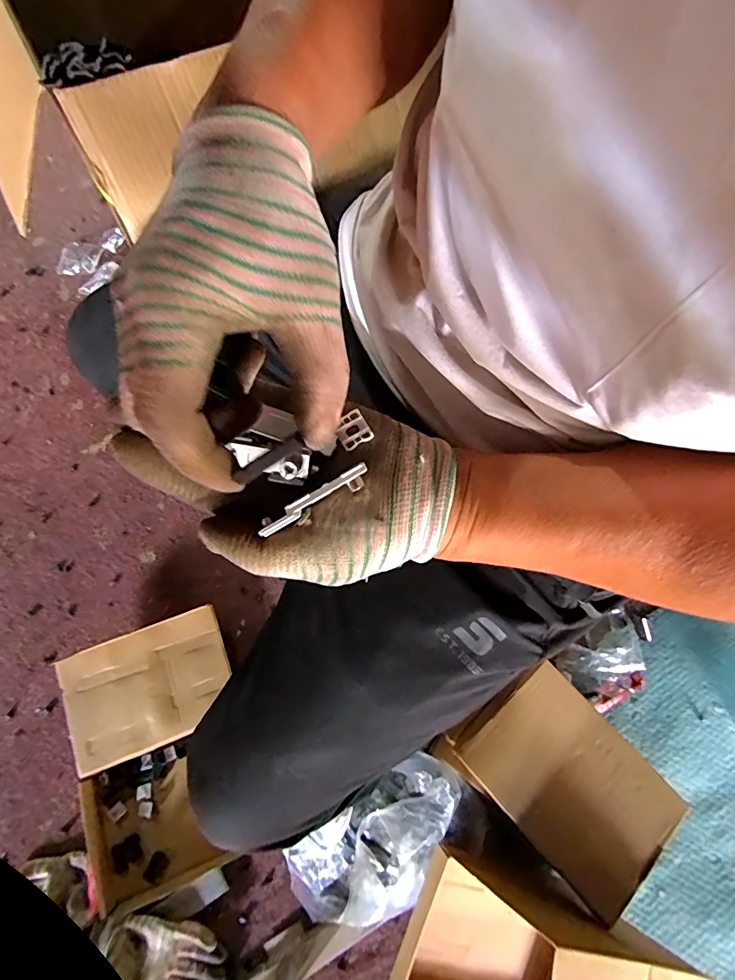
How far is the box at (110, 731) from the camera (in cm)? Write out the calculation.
Edge pixels: (131, 632), (176, 892)
Real size ≈ 41.6 cm
Size in the image = √((176 - 131)² + (892 - 632)²) = 264 px
Focal length ≈ 460 px
Depth = focal length × real size / size in the image = 460 × 41.6 / 264 = 72.5 cm
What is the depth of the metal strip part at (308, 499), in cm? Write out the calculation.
Edge pixels: (258, 536), (367, 469)
Real size ≈ 6.5 cm
Size in the image = √((367 - 258)² + (536 - 469)²) = 128 px
Depth = focal length × real size / size in the image = 460 × 6.5 / 128 = 23.4 cm
